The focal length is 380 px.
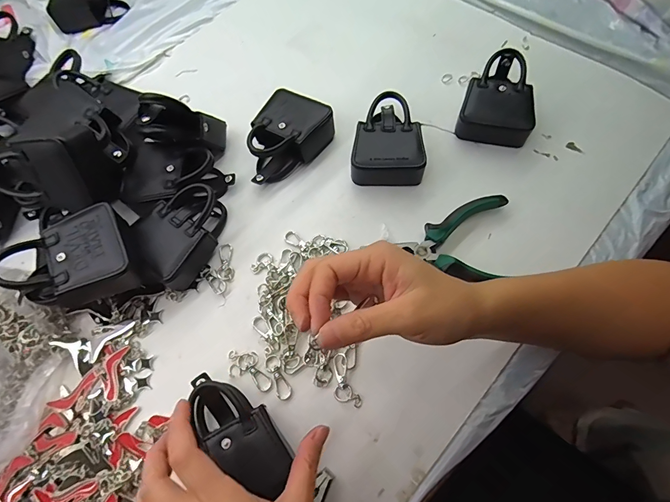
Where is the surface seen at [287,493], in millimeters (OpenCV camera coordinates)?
(-30, 155, 241)

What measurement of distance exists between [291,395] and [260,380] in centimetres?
3.1

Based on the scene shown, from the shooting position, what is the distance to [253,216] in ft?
1.327

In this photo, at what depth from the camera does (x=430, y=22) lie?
50.2 cm

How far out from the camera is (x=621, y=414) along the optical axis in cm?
78.3

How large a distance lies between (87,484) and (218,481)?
15.5 centimetres

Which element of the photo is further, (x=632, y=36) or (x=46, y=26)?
(x=46, y=26)

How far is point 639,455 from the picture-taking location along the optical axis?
55.6 cm

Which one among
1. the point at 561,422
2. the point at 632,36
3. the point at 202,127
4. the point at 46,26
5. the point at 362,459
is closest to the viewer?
the point at 362,459

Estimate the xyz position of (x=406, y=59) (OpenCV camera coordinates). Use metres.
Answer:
(0.093, -0.249, 0.489)

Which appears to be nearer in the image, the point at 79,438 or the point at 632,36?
the point at 79,438

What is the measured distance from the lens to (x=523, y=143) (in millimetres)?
413

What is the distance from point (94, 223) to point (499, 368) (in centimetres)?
37.7

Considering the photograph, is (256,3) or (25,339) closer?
(25,339)

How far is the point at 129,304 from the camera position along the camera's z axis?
36.6cm

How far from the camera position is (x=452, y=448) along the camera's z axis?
1.003ft

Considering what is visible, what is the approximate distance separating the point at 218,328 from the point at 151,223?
0.121 metres

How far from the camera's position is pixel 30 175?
0.342 m

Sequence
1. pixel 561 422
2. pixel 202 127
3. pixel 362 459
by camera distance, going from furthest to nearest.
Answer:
1. pixel 561 422
2. pixel 202 127
3. pixel 362 459

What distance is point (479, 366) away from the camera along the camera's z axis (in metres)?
0.332

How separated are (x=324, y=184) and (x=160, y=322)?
218 millimetres

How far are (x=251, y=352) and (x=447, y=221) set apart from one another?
0.221 m

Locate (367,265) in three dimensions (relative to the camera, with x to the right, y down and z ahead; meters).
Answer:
(0.021, 0.009, 0.239)
